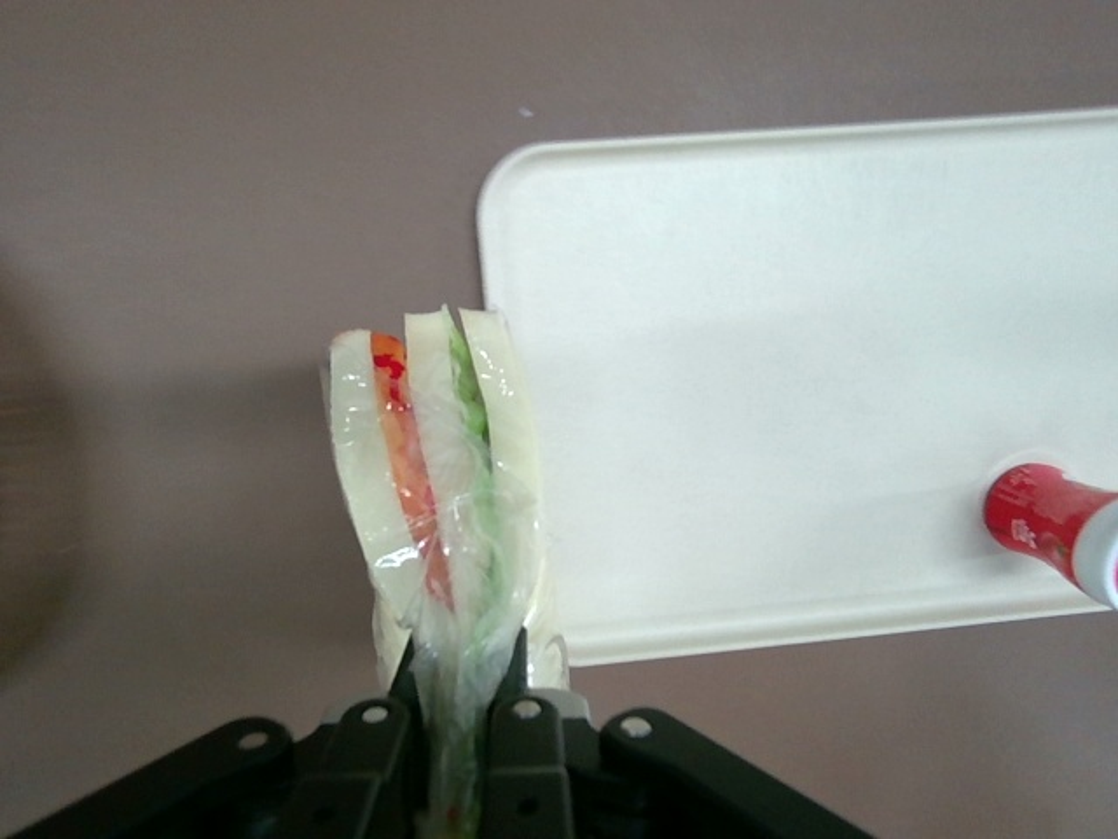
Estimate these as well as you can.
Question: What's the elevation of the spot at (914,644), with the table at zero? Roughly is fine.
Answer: Its height is 0 millimetres.

